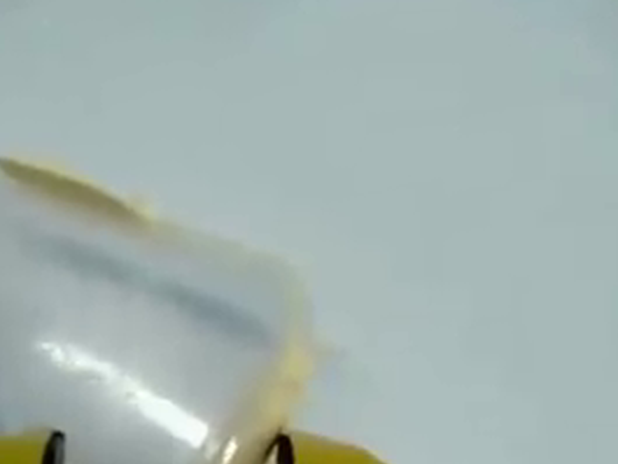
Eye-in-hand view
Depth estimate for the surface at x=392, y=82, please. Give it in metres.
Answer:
Around 0.280 metres.
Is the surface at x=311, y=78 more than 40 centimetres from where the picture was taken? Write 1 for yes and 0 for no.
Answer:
0
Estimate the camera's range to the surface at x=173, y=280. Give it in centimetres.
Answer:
Around 18.5 centimetres.
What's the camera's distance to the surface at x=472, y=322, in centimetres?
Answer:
Around 20.6 centimetres.
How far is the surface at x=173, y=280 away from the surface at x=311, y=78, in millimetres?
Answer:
Around 157 millimetres.
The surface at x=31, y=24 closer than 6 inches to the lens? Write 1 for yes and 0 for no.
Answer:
0
